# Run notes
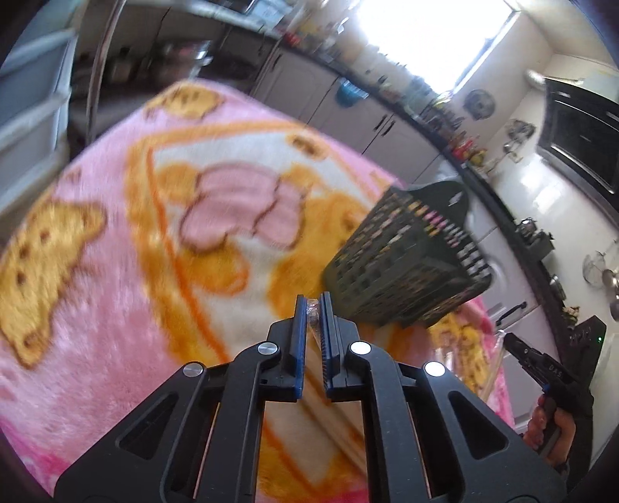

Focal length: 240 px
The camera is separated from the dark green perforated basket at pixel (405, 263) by 6.3 inches.
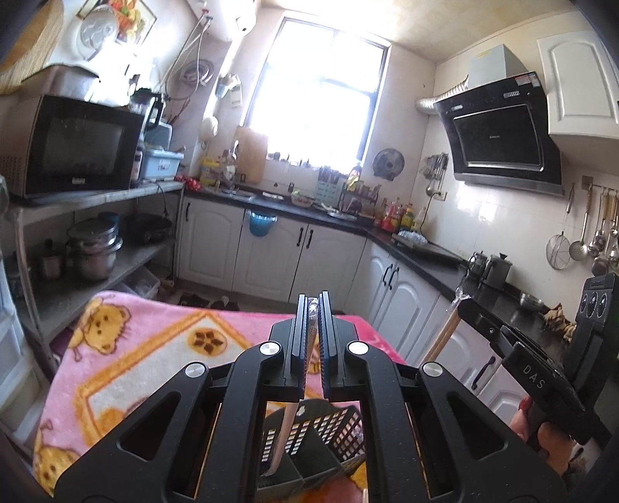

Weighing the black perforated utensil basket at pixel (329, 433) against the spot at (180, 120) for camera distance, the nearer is the black perforated utensil basket at pixel (329, 433).
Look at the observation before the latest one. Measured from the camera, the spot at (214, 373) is 2.8 inches away.
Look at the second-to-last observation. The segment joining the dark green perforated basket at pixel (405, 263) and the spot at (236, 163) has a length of 9.8 inches.
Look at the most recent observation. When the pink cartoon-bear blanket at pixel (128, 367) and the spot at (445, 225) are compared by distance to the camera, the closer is the pink cartoon-bear blanket at pixel (128, 367).
